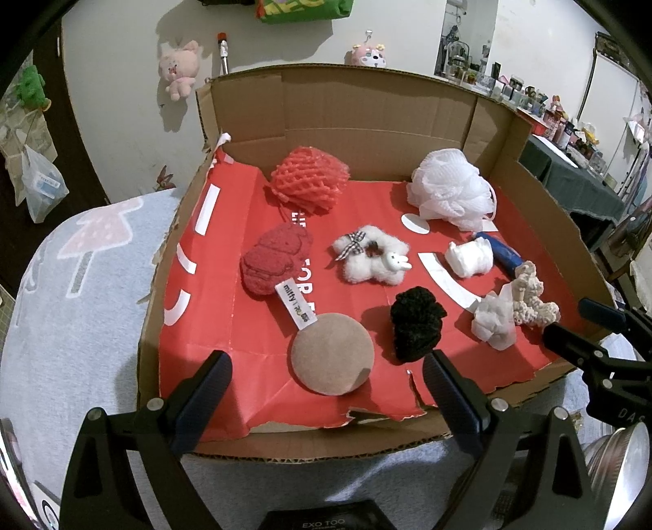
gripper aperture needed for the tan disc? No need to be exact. 5 centimetres
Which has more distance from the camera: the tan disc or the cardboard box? the cardboard box
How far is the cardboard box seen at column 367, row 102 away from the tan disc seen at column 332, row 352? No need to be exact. 23 centimetres
